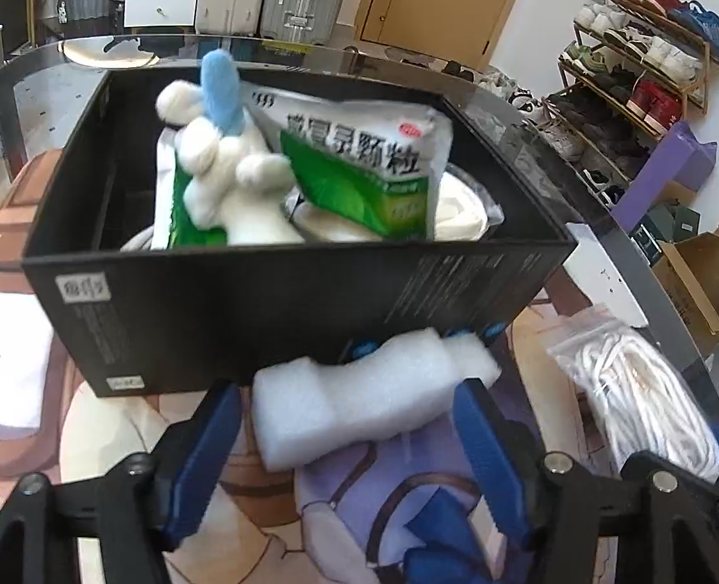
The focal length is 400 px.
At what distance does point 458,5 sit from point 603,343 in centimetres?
251.7

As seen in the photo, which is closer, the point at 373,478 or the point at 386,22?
the point at 373,478

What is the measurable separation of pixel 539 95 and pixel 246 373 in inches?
91.66

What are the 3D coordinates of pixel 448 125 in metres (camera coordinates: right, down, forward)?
(0.021, -0.039, 0.086)

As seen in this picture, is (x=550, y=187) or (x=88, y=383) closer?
(x=88, y=383)

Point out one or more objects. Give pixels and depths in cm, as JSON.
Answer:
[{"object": "white plush toy", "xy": [223, 157], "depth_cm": 10.6}, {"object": "black box", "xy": [288, 305], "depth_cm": 10.5}, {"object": "white foam block", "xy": [371, 401], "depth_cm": 11.6}]

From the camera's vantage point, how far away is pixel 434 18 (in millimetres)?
1940

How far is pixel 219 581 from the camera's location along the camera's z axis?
94mm

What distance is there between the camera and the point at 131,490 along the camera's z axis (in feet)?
0.20

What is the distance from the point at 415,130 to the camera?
90 millimetres

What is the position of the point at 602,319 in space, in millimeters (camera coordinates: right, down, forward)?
(119, 14, 166)

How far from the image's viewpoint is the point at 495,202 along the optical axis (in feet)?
0.54

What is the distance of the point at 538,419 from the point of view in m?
0.17

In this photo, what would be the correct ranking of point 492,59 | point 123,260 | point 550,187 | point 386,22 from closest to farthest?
point 123,260
point 550,187
point 386,22
point 492,59

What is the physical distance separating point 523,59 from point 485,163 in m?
2.40

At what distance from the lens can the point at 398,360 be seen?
12.6cm

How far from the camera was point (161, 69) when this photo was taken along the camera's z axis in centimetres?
13.6

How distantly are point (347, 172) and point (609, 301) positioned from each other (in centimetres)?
23.5
